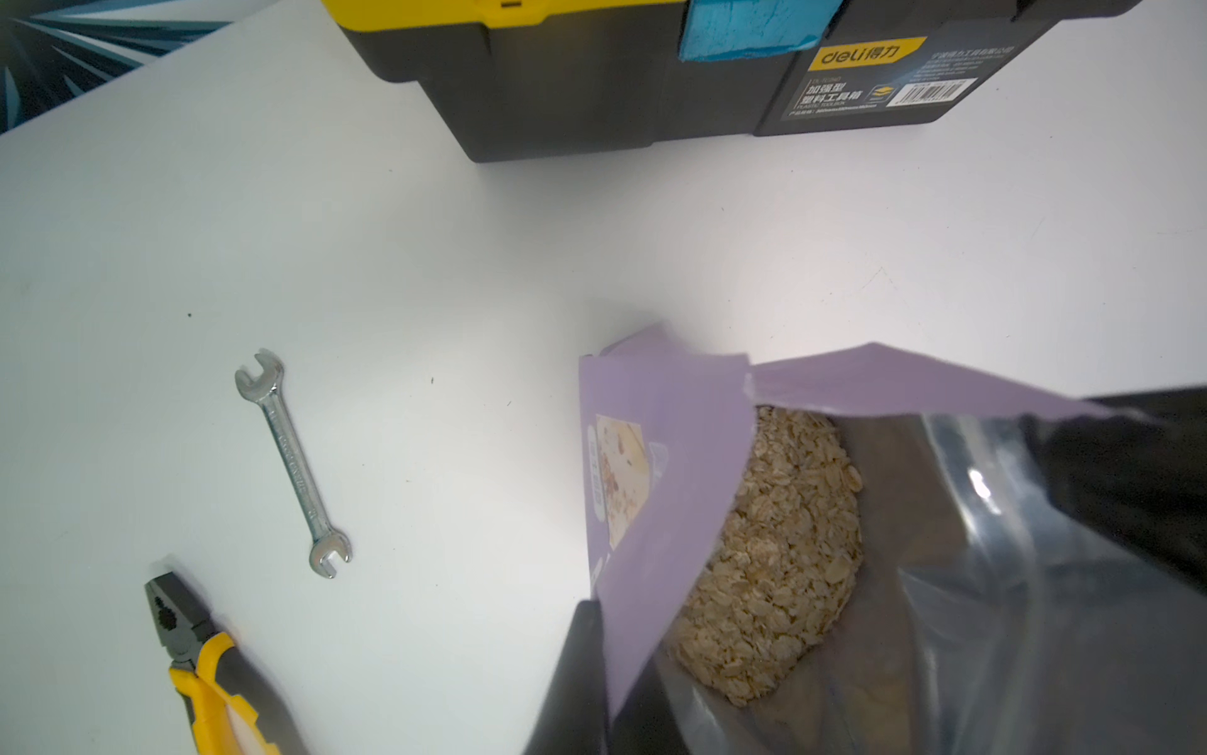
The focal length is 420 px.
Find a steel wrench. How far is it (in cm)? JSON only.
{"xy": [261, 391], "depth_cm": 29.0}
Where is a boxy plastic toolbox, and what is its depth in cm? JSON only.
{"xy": [542, 77], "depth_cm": 20.9}
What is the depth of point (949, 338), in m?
0.29
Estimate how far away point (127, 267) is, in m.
0.30
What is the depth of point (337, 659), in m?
0.28
